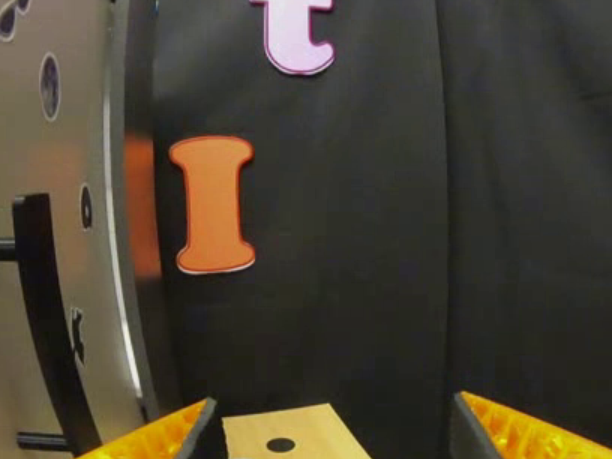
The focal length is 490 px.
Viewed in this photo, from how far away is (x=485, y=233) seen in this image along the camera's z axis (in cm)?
101.7

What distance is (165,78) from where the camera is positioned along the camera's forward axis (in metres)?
0.90

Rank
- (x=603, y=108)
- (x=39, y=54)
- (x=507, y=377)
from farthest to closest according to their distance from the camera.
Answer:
(x=507, y=377) > (x=603, y=108) > (x=39, y=54)

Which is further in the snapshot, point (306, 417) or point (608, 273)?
point (306, 417)

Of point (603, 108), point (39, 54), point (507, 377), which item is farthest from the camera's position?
point (507, 377)

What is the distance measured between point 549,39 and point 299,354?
0.92 m

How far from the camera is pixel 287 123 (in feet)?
3.26

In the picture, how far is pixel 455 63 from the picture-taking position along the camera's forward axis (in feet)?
3.46

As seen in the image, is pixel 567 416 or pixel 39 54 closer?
pixel 39 54

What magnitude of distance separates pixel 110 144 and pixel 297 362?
2.532 ft

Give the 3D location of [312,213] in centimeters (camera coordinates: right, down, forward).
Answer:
(1.4, -3.8, 102.7)

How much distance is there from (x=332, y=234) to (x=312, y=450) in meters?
0.52

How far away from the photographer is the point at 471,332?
107.5cm

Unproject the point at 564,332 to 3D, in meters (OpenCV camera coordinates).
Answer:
(0.487, 0.233, 0.803)

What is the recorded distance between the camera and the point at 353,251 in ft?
3.45

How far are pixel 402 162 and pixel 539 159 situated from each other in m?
0.31

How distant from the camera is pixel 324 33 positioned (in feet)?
3.25

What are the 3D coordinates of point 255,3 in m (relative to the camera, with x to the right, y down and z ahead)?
(-0.116, -0.556, 0.939)

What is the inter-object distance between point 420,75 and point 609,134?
19.39 inches

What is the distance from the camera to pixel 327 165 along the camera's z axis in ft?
3.35

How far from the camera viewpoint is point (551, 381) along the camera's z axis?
2.726 ft

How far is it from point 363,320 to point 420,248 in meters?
0.23
